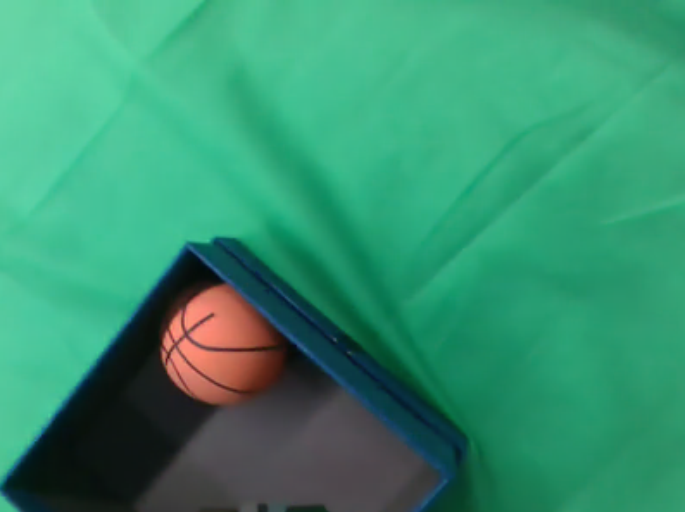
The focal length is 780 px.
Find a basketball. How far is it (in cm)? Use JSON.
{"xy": [225, 350], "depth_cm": 34.5}
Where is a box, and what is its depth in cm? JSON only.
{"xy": [144, 455], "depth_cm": 41.9}
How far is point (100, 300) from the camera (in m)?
0.422
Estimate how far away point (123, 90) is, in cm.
41.0
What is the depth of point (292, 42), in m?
0.388
